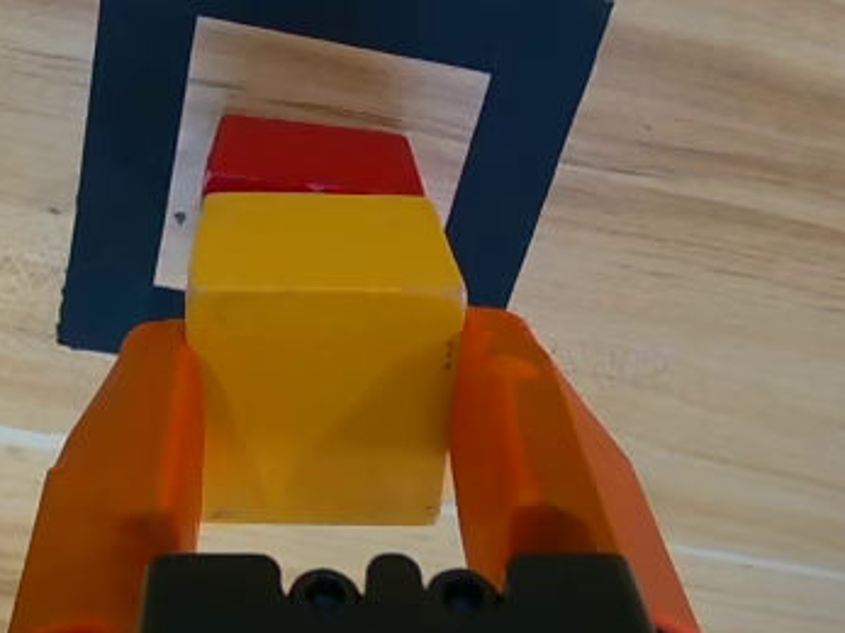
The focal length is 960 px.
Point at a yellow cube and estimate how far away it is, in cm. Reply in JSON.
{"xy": [322, 327], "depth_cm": 13.3}
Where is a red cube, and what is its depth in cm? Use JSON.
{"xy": [315, 154], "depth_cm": 18.6}
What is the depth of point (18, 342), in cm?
22.8
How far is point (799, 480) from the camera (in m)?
0.244
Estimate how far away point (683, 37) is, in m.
0.195
